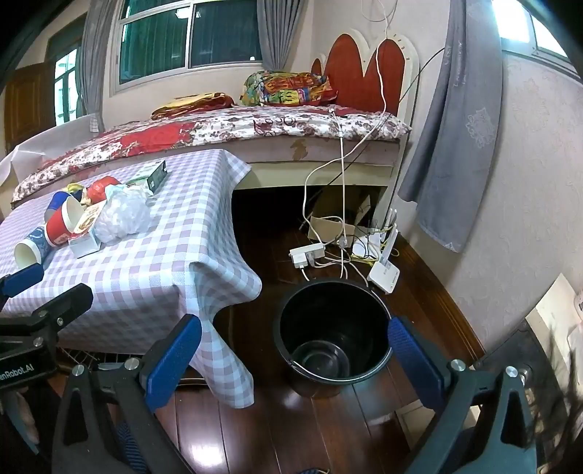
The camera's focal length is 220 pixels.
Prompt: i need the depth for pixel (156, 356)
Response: Roughly 0.068m.

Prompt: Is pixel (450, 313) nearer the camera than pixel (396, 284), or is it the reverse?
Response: Pixel (450, 313).

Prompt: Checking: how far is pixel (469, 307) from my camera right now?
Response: Roughly 0.576m.

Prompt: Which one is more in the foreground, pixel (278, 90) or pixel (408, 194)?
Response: Pixel (408, 194).

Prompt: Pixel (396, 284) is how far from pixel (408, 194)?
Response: Roughly 0.354m.

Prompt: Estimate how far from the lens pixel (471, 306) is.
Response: Roughly 0.568m.

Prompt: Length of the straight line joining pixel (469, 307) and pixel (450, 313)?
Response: Roughly 0.085m.

